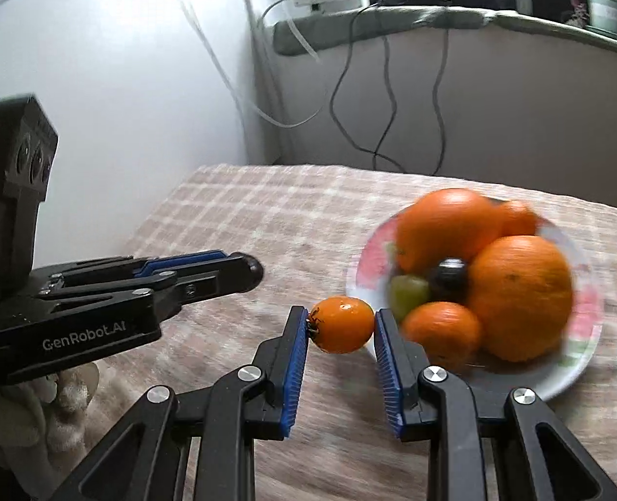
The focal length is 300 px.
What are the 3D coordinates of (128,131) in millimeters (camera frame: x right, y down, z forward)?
(-263, -165, 354)

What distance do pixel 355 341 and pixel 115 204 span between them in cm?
39.6

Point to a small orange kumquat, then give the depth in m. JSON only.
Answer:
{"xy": [342, 324], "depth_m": 0.112}

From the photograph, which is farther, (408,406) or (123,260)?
(123,260)

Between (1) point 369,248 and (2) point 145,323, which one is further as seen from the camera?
(1) point 369,248

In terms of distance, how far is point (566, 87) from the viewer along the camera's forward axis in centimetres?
32.6

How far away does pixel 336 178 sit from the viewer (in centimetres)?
34.7

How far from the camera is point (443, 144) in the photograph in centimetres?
53.6

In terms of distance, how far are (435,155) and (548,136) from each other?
0.247 m

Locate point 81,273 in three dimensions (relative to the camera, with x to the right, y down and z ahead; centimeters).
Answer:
(-12.9, 1.4, 13.5)

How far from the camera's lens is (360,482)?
12.6cm

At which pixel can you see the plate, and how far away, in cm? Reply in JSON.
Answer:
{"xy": [581, 352], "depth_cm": 11.3}

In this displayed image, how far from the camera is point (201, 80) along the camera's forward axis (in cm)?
44.9

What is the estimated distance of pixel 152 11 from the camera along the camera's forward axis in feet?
1.012

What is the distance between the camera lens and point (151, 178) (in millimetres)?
409

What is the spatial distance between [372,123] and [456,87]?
0.181 meters

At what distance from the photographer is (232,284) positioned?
0.155 meters

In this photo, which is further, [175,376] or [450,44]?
[450,44]

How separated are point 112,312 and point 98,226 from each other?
1.121 feet
